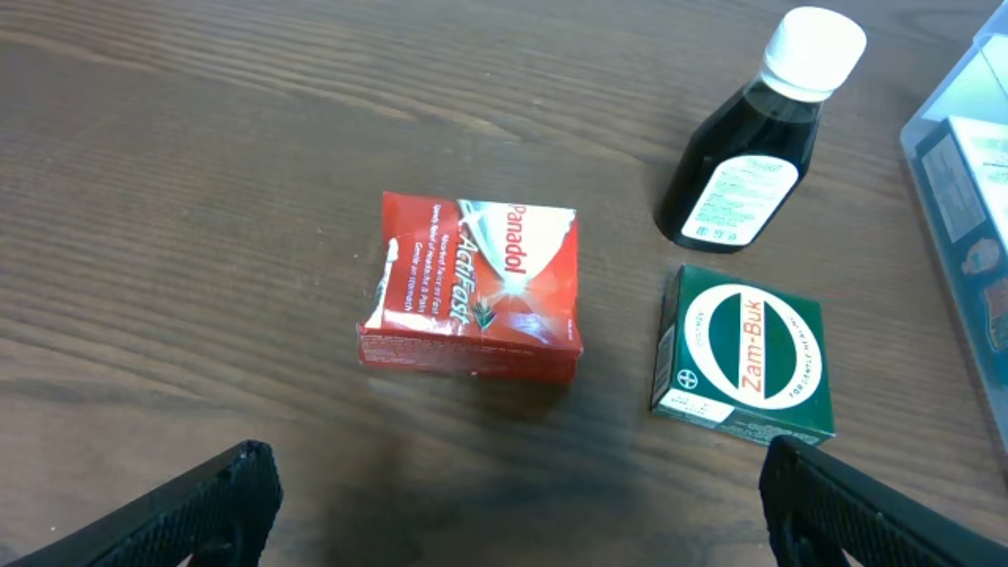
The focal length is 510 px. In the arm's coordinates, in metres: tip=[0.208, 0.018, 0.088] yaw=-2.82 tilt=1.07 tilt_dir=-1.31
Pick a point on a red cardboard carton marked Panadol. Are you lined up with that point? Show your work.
Red cardboard carton marked Panadol: pixel (470, 290)
Spot straight below the gripper: (472, 546)
Error right in the picture ≈ -0.007 m
Error up in the picture ≈ 0.083 m
Picture right, in the arm's axes = (cos(yaw), sin(yaw)) = (cos(-2.82), sin(-2.82)) = (-0.949, -0.316)
Picture up, in the arm's axes = (-sin(yaw), cos(yaw)) = (0.316, -0.949)
Move = error right × picture right + error up × picture up = -0.007 × (-0.949, -0.316) + 0.083 × (0.316, -0.949) = (0.033, -0.077) m
Goal = tip + move = (0.208, 0.018) + (0.033, -0.077) = (0.241, -0.059) m
Distance to move = √(0.033² + (-0.077)²) = 0.084 m
Lined up (within 0.02 m)? 0.084 ≥ 0.02, so no
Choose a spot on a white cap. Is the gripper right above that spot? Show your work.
White cap: pixel (815, 52)
Spot straight below the gripper: (472, 546)
Error right in the picture ≈ 0.107 m
Error up in the picture ≈ 0.144 m
Picture right, in the arm's axes = (cos(yaw), sin(yaw)) = (cos(-2.82), sin(-2.82)) = (-0.949, -0.316)
Picture up, in the arm's axes = (-sin(yaw), cos(yaw)) = (0.316, -0.949)
Move = error right × picture right + error up × picture up = 0.107 × (-0.949, -0.316) + 0.144 × (0.316, -0.949) = (-0.056, -0.170) m
Goal = tip + move = (0.208, 0.018) + (-0.056, -0.170) = (0.152, -0.152) m
Distance to move = √((-0.056)² + (-0.170)²) = 0.179 m
Lined up (within 0.02 m)? 0.179 ≥ 0.02, so no
